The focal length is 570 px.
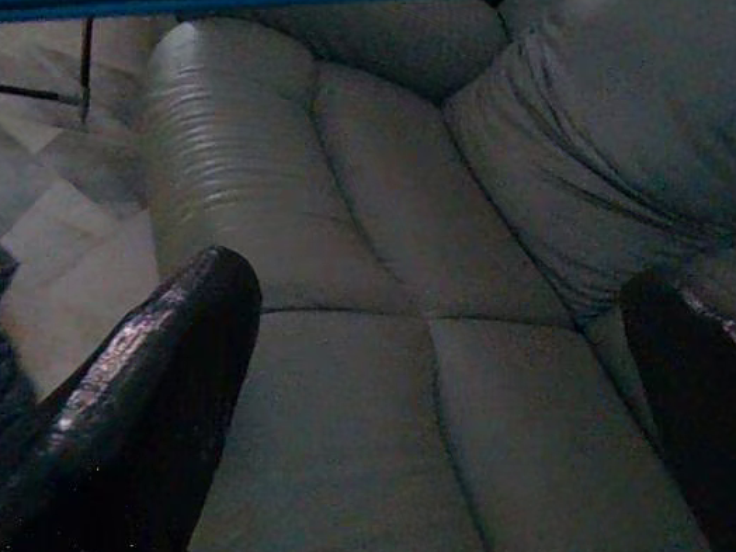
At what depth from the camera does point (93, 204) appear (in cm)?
107.9

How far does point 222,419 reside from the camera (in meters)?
0.09

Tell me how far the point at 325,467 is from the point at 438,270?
11.93 inches

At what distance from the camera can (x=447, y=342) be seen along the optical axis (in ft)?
2.00

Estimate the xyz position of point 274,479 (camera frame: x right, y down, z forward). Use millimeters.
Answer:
(-71, 153, 438)

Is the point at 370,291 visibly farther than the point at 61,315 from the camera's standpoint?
No

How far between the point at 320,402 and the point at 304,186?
11.30 inches

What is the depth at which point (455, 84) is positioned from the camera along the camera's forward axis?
99.0 cm

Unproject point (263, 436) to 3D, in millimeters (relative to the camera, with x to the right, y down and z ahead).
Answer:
(-83, 126, 456)

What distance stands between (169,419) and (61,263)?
1.03 m

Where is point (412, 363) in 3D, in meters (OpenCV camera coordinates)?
(0.043, 0.085, 0.559)

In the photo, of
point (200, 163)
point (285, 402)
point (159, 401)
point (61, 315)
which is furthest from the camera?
point (61, 315)

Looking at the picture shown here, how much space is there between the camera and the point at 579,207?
777mm

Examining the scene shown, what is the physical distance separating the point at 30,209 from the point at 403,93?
0.69m

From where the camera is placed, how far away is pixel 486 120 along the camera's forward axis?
88.5 cm

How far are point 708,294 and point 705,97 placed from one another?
74.0 cm

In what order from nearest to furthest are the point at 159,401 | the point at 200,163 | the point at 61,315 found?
the point at 159,401 → the point at 200,163 → the point at 61,315

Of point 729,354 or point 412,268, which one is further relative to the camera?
point 412,268

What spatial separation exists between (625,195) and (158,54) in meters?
0.70

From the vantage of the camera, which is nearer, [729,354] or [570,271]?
[729,354]

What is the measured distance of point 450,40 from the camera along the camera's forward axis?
0.95m

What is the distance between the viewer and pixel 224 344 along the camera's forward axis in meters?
0.09

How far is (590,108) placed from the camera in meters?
0.78
